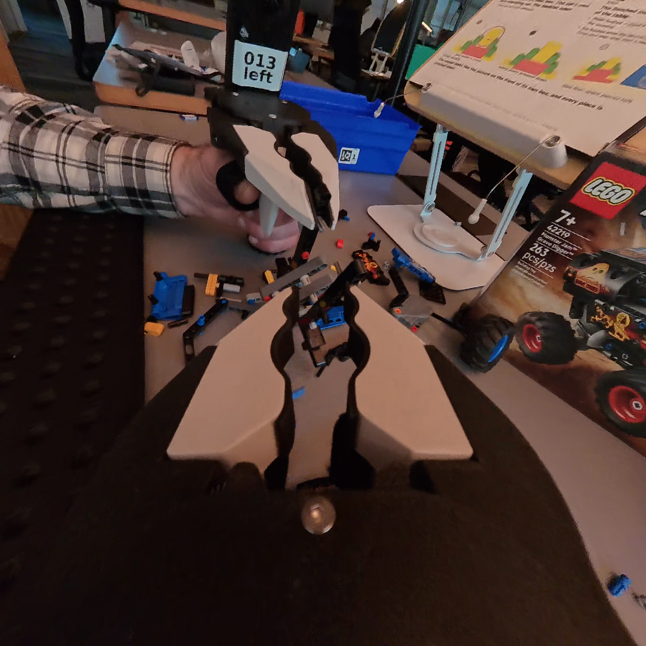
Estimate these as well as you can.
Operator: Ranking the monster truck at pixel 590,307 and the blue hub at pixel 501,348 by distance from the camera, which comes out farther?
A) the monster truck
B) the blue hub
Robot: B)
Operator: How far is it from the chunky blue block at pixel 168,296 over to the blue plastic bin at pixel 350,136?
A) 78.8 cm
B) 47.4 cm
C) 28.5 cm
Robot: B)
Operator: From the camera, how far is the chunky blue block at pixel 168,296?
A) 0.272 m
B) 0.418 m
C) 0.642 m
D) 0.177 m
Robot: A)
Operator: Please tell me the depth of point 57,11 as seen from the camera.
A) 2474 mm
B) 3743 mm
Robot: B)
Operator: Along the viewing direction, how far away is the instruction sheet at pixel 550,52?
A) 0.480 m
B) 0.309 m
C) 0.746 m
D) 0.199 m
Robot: B)
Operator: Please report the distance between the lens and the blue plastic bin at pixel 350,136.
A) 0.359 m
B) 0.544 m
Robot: B)
